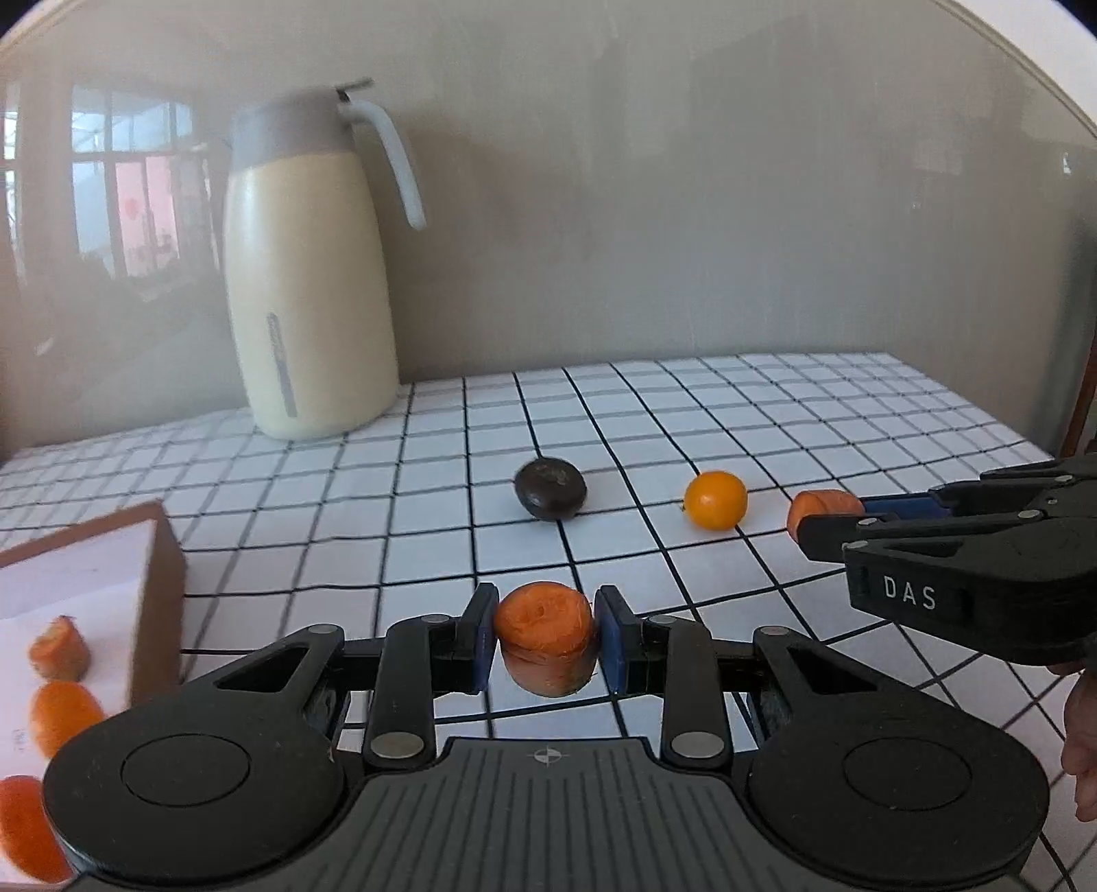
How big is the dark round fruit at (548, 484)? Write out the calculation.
Real size ≈ 3.6 cm
Edge pixels: (536, 459), (566, 519)
Size in pixels = √((566 - 536)² + (519 - 459)²) = 67 px
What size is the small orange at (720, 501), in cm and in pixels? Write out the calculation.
Real size ≈ 3.3 cm
Edge pixels: (685, 493), (747, 508)
Size in pixels = √((747 - 685)² + (508 - 493)²) = 64 px
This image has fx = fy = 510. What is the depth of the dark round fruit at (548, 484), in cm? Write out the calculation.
Distance = focal length · real size / size in pixels = 510 · 3.6 / 67 = 27.4 cm
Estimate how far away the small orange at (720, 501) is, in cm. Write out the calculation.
Distance = focal length · real size / size in pixels = 510 · 3.3 / 64 = 26.3 cm
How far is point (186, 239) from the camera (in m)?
0.361
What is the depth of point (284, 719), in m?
0.061
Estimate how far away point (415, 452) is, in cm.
34.9
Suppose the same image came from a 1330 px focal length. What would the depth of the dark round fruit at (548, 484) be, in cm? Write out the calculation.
Distance = focal length · real size / size in pixels = 1330 · 3.6 / 67 = 71.5 cm
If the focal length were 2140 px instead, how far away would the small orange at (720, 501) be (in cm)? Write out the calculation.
Distance = focal length · real size / size in pixels = 2140 · 3.3 / 64 = 110.3 cm
